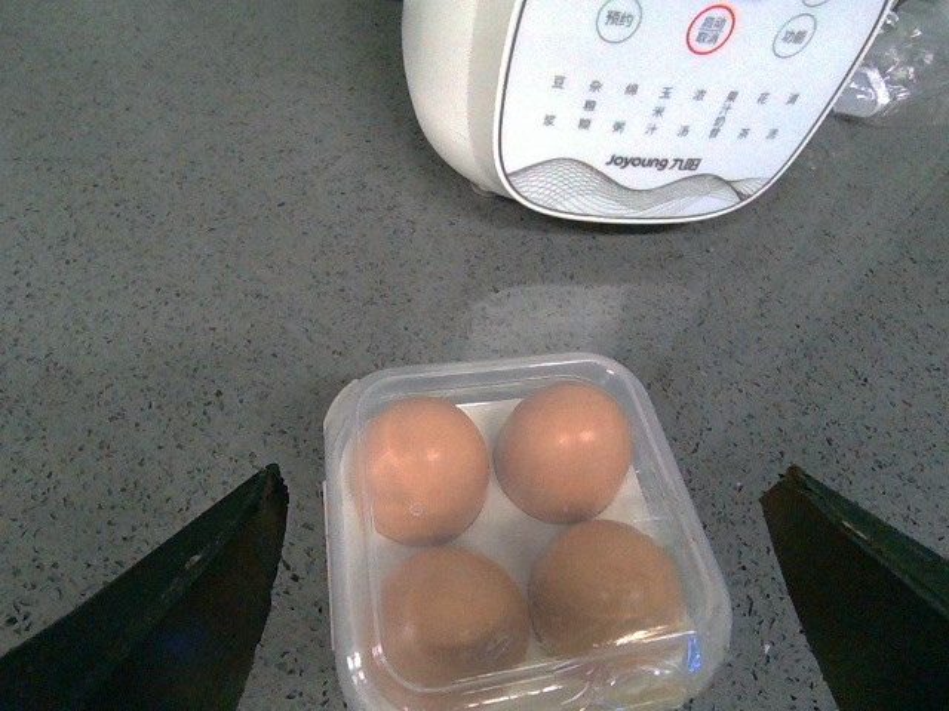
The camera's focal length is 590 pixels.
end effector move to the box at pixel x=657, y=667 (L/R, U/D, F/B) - 4 cm to the right; 7 cm down; 1 cm forward
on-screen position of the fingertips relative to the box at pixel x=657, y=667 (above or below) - above
